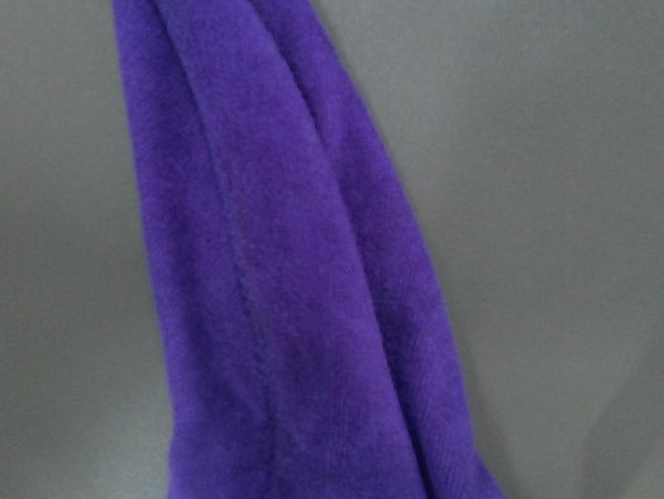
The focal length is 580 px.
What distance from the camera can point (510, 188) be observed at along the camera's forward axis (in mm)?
161

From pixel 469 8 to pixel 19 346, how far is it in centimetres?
15.7

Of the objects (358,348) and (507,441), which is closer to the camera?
(358,348)

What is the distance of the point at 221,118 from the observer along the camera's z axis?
145mm

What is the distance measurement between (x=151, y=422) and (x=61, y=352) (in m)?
0.03

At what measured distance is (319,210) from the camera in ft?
0.47

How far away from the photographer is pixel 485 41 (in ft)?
0.51

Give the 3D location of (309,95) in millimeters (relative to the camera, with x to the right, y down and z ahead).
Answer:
(-6, -39, 149)

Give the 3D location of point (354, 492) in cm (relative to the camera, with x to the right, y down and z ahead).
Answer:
(0.6, 6.1, 14.6)

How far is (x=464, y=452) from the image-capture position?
15.3cm

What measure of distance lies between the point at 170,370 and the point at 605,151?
13.1 cm

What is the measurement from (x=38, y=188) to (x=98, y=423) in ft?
0.23

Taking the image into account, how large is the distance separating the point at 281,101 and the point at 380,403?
7.8cm

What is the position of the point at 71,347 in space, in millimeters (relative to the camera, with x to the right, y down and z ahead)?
(-75, 28, 168)

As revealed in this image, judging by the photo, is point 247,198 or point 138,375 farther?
point 138,375

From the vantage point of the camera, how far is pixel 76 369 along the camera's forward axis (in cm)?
16.9

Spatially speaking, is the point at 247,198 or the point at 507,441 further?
the point at 507,441

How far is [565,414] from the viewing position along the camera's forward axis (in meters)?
0.17

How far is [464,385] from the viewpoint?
168mm

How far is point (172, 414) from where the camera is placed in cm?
17.0

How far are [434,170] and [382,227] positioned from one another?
24 mm
